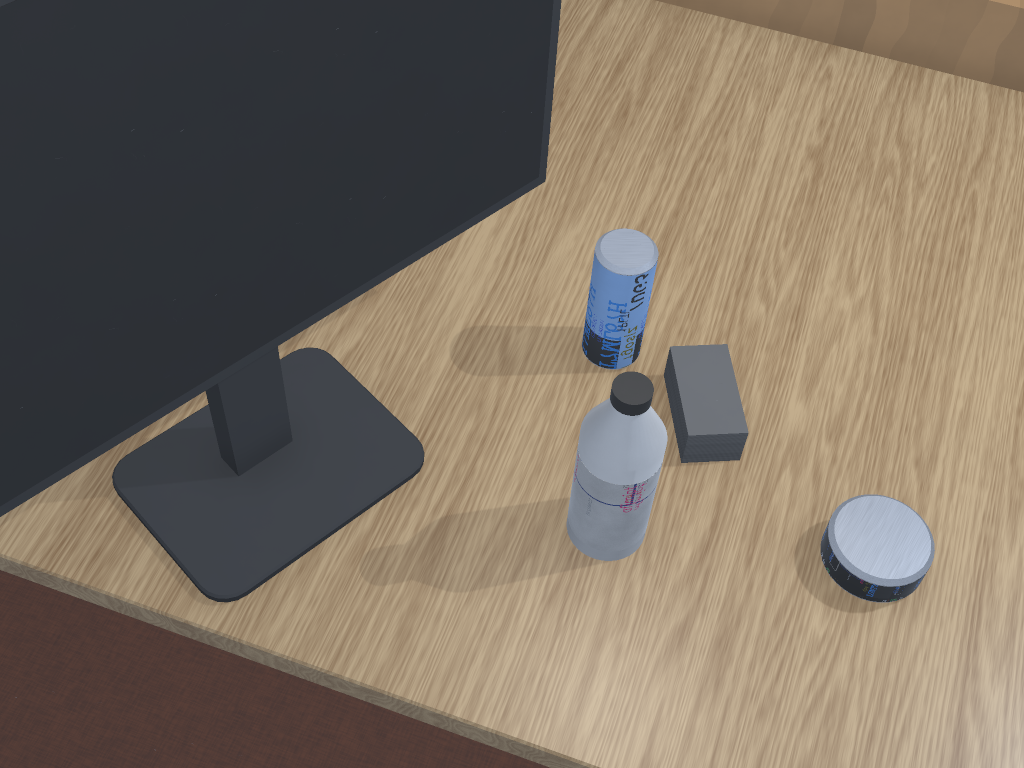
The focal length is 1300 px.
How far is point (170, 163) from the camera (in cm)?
78.2
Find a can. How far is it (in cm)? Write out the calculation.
Pixel: (877, 548)
Edge pixels: (827, 525), (927, 571)
Apparent size = √((927 − 827)² + (571 − 525)²) = 110 px
Real size ≈ 8.3 cm
Distance = focal length × real size / apparent size = 1300 × 8.3 / 110 = 98.1 cm
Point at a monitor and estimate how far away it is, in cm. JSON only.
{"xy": [238, 242], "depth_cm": 87.1}
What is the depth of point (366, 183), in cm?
92.8
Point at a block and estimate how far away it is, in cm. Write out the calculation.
Pixel: (705, 403)
Edge pixels: (694, 345), (717, 460)
Apparent size = √((717 − 694)² + (460 − 345)²) = 117 px
Real size ≈ 10.4 cm
Distance = focal length × real size / apparent size = 1300 × 10.4 / 117 = 115.6 cm
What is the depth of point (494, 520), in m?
1.07
